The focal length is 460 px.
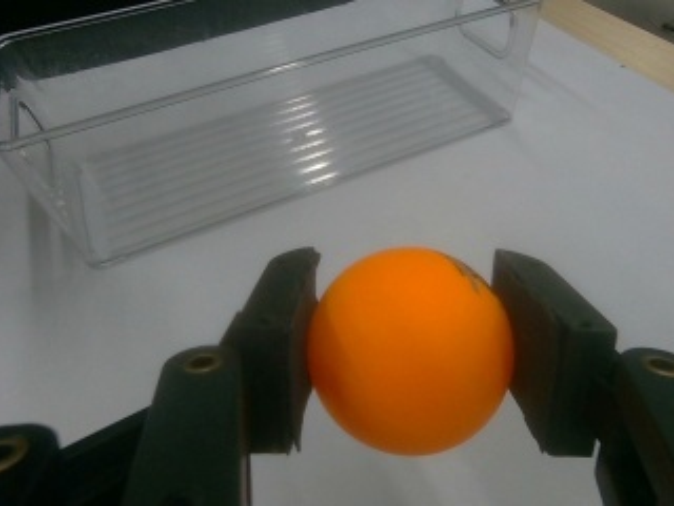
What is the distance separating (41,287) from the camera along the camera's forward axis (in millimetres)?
221

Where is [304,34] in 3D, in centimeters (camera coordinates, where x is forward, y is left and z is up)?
(28.7, 2.0, 13.6)

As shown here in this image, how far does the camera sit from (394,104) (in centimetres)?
28.4

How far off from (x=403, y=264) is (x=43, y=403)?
0.172m

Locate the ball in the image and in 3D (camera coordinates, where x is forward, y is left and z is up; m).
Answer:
(411, 348), at (0.074, -0.012, -0.016)

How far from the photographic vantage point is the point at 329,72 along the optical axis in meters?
0.221

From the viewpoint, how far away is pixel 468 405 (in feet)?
0.248

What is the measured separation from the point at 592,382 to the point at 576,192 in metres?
0.197

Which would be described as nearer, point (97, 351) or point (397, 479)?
point (397, 479)

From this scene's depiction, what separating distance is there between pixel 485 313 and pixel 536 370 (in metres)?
0.012

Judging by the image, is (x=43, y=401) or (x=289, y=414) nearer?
(x=289, y=414)

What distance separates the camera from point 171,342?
197 millimetres

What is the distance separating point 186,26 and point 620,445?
275mm

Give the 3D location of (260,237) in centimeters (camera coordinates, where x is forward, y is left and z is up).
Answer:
(23.3, 3.8, 0.8)

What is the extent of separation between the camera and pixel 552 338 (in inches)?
2.75

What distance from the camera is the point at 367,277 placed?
0.084 meters

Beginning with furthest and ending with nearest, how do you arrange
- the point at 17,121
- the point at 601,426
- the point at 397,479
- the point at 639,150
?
the point at 639,150
the point at 17,121
the point at 397,479
the point at 601,426

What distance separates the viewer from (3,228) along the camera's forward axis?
0.250 m
